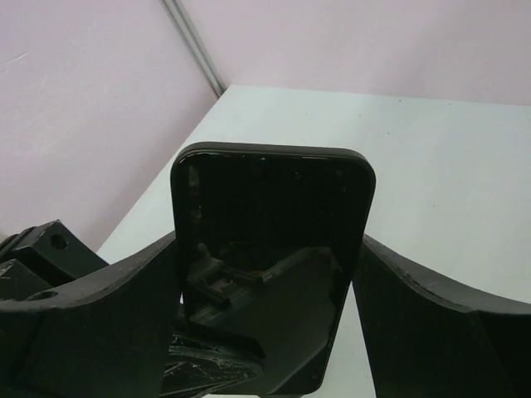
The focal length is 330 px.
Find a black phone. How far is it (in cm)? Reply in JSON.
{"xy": [270, 215], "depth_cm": 12.1}
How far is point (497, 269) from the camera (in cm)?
40.7
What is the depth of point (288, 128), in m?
0.70
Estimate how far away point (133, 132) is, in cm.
76.0
